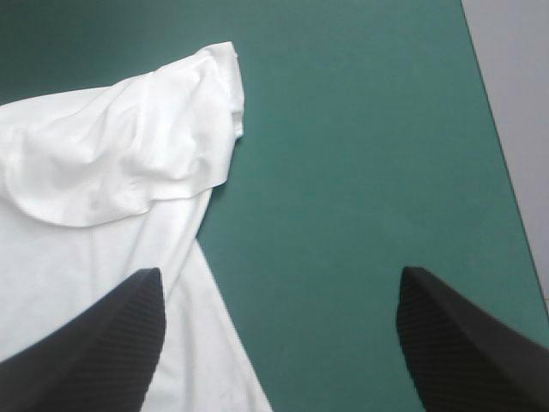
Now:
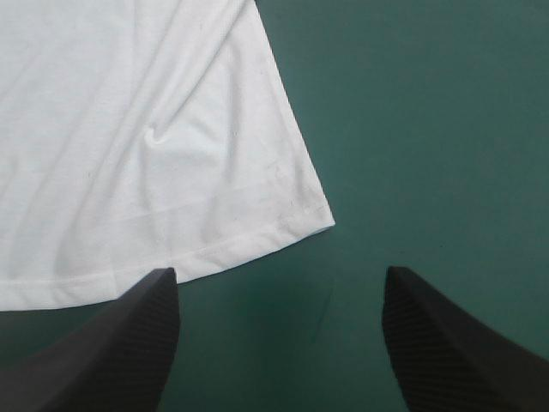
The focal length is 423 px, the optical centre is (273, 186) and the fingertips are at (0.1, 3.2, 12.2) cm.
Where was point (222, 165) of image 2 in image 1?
[181, 399]
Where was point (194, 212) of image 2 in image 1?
out of view
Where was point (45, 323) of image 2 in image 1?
out of view
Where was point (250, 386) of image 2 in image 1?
out of view
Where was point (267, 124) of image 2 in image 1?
[218, 355]
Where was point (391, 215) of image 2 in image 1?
out of view
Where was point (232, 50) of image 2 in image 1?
[182, 290]
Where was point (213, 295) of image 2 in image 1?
out of view
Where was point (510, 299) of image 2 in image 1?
out of view
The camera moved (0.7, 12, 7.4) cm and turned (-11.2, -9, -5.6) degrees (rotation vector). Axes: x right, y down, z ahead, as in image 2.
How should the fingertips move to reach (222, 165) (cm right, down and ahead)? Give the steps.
In image 1: (181, 399)
Lens distortion: small
Corrected for the turn = (181, 399) rotated by (11.2, 9, 5.6) degrees = (238, 294)
Parallax in y = 294 - 165 = 129 px
Pixels from centre = 294 - 186 = 108 px
Depth = (focal length · move down - pixels from centre · move ahead) / parallax = (423 · 12 - 108 · 7.4) / 129 = (5076 - 799.2) / 129 = 4276.8 / 129 = 33.2 cm
Right of the camera = (x - centre x) · depth / focal length = (222 - 273) · 33.2 / 423 = -4.0 cm
Down from the camera = (y - centre y) · depth / focal length = (165 - 186) · 33.2 / 423 = -1.6 cm
From the fingertips = (right, down, depth) - fingertips = (-4.0, -1.6, 33.2) - (0.1, 3.2, 12.2) = (-4.1, -4.8, 21.0) cm
Would the fingertips close on that exact spot? no
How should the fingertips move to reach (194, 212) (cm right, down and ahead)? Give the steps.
In image 1: out of view, so can't triangulate
Depth by eye ≈ 31.9 cm
Right of the camera = (x - centre x) · depth / focal length = (194 - 273) · 31.9 / 423 = -6.0 cm
Down from the camera = (y - centre y) · depth / focal length = (212 - 186) · 31.9 / 423 = 2.0 cm
From the fingertips = (right, down, depth) - fingertips = (-6.0, 2.0, 31.9) - (0.1, 3.2, 12.2) = (-6.1, -1.2, 19.7) cm
Would the fingertips close on that exact spot? no
